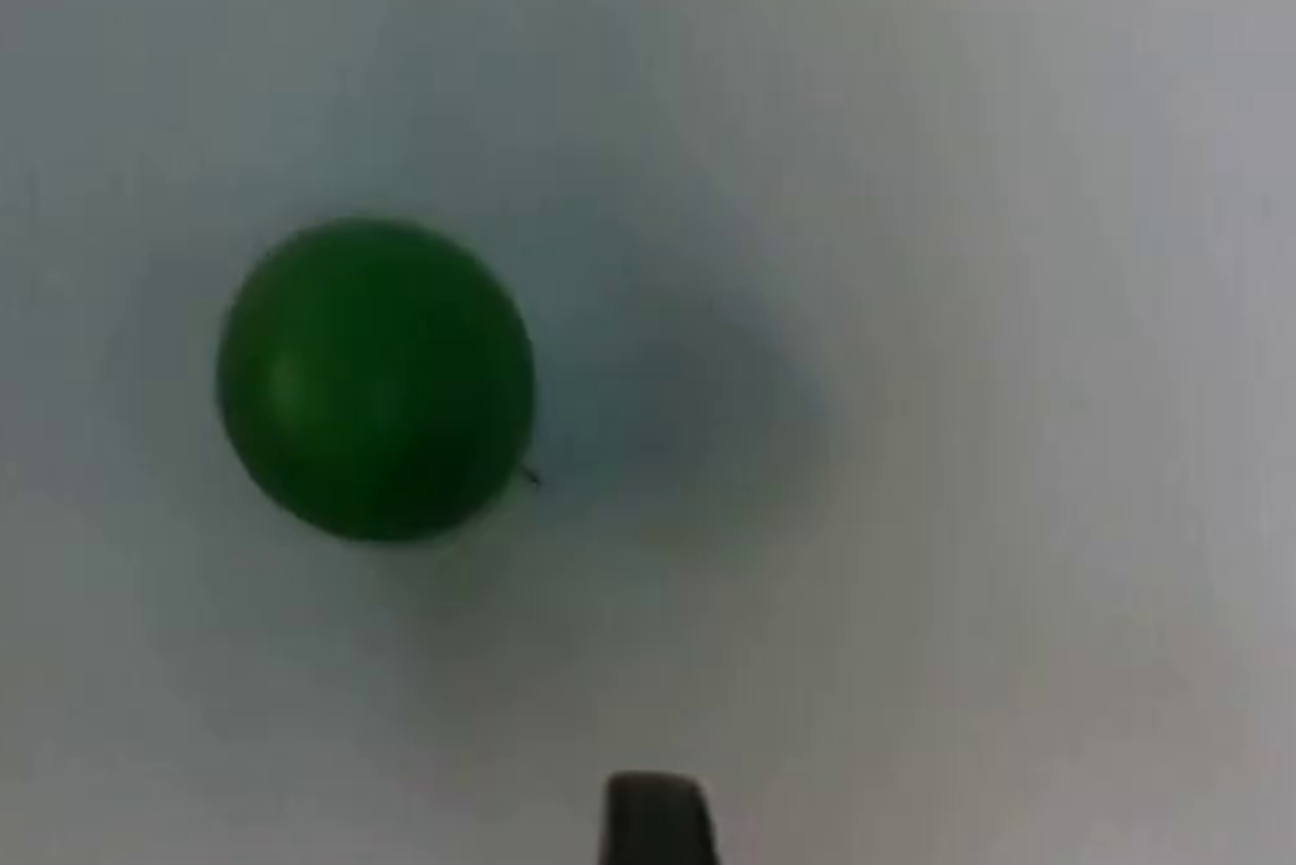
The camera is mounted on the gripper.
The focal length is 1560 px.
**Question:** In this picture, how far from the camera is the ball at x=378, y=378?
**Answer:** About 20.2 centimeters from the camera.

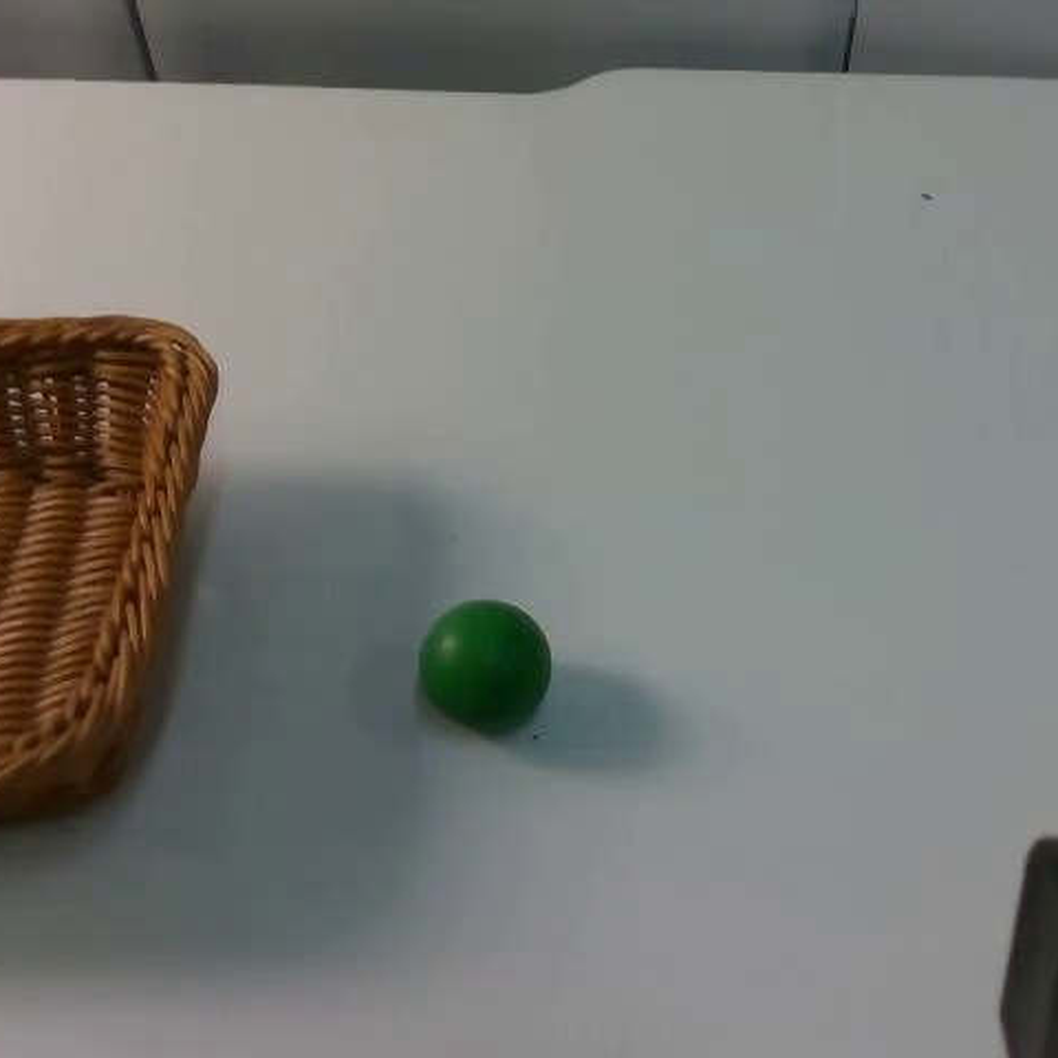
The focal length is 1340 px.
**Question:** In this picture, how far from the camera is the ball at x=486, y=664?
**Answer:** About 43.1 centimeters from the camera.

